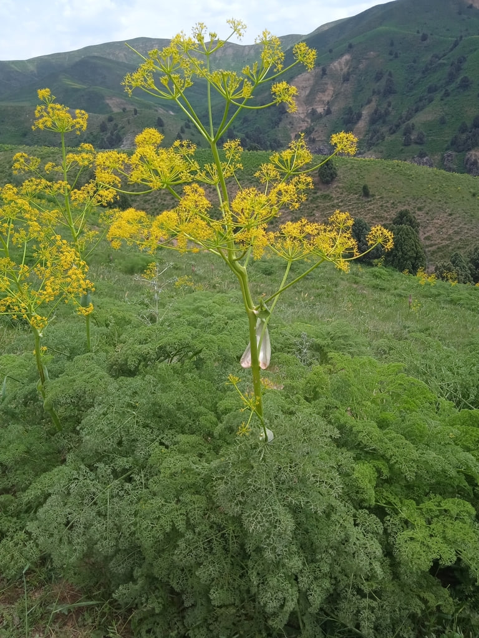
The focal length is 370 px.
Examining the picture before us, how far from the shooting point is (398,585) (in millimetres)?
2457

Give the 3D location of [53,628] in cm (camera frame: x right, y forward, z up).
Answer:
(-125, 253, -210)

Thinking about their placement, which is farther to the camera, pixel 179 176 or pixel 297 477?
pixel 297 477

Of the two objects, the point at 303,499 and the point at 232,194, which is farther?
the point at 232,194

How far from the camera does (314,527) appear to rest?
7.93 feet

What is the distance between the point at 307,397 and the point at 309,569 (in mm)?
1530

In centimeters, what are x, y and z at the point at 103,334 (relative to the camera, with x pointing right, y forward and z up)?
(-168, 462, -20)

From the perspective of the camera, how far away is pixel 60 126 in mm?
3906

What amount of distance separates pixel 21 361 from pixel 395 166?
183 feet

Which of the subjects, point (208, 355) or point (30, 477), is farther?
point (208, 355)

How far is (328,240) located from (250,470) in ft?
4.95

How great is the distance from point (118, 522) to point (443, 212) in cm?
4974

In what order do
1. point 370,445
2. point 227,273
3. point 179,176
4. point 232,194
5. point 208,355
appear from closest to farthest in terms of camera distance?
point 179,176
point 370,445
point 208,355
point 227,273
point 232,194

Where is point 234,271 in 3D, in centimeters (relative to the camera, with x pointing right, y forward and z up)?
(-3, 217, 28)

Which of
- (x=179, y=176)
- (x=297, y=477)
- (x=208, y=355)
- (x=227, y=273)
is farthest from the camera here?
(x=227, y=273)

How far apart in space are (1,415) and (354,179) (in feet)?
167

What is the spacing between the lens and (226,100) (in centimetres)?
192

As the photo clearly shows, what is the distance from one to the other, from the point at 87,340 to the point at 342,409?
9.49 ft

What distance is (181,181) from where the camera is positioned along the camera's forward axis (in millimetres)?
2068

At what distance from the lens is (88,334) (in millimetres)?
4113

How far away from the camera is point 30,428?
11.3 feet

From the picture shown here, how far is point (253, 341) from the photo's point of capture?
2.22 m

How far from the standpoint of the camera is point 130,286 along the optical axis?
10.5 metres
